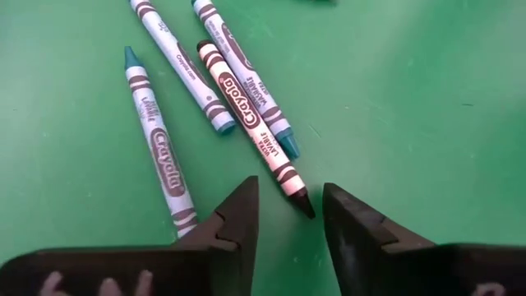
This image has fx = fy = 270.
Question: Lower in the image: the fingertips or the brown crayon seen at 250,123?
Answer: The fingertips

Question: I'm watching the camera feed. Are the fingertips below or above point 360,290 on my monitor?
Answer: Above

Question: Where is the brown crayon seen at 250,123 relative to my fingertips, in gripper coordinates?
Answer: 17 millimetres left, 26 millimetres up and 13 millimetres forward

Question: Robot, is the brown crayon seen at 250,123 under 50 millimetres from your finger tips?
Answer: Yes

